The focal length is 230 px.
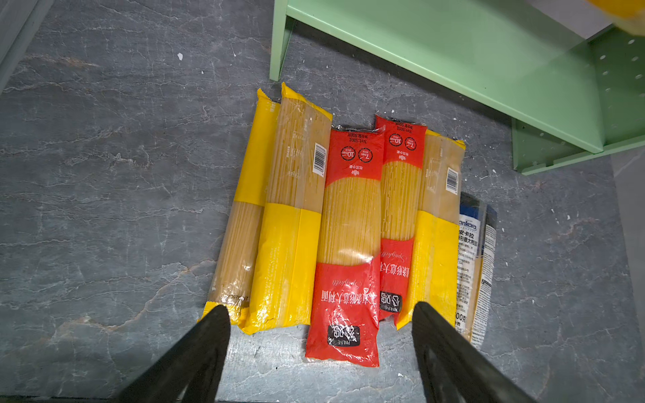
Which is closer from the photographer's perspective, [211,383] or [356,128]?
[211,383]

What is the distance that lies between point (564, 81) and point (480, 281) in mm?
301

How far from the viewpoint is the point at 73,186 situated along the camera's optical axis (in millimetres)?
252

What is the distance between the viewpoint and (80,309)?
0.765 ft

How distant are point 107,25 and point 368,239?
429mm

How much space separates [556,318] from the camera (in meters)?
0.406

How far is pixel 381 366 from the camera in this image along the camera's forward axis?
0.302 metres

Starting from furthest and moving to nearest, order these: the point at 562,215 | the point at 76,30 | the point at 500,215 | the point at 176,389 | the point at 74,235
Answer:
the point at 562,215
the point at 500,215
the point at 76,30
the point at 74,235
the point at 176,389

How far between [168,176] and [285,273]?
184 millimetres

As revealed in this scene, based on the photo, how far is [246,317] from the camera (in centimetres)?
23.3

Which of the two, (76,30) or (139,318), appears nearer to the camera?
(139,318)

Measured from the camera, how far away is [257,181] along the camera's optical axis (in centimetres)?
27.5

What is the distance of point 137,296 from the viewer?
9.76 inches

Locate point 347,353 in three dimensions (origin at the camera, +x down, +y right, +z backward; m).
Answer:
(0.170, 0.029, -0.257)

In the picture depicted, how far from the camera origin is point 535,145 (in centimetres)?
42.2

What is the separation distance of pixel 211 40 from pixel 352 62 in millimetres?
223

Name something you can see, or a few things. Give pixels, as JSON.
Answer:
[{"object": "clear bag", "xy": [474, 261]}]

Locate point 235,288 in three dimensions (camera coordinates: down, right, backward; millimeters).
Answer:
(96, -94, -245)
